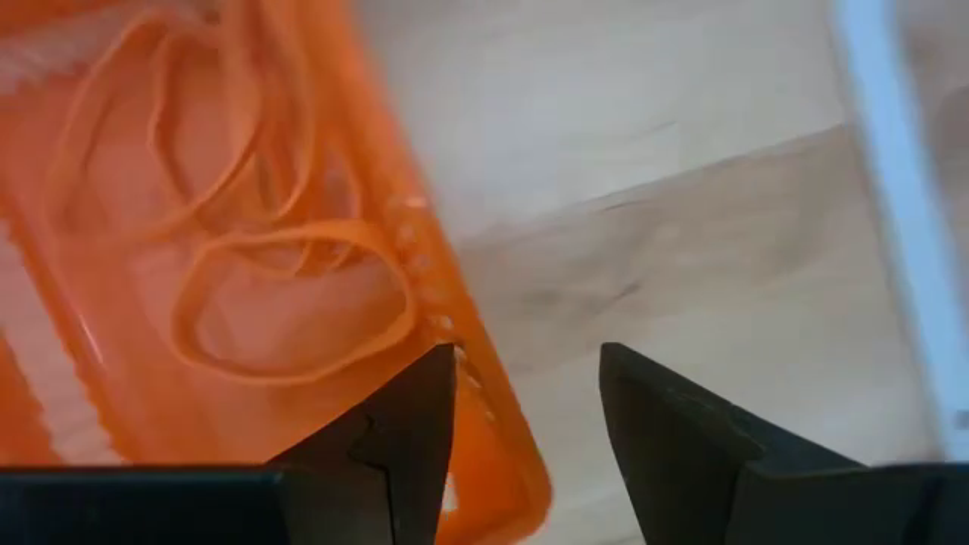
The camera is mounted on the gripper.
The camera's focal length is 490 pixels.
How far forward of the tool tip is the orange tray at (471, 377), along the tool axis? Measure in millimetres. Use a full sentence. The orange tray at (471, 377) lies ahead of the gripper tips, along the gripper axis, by 28 millimetres.
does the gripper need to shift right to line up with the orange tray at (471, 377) no
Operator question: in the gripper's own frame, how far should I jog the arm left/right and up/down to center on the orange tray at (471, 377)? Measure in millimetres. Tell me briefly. You'd move 15 millimetres left and 21 millimetres down.
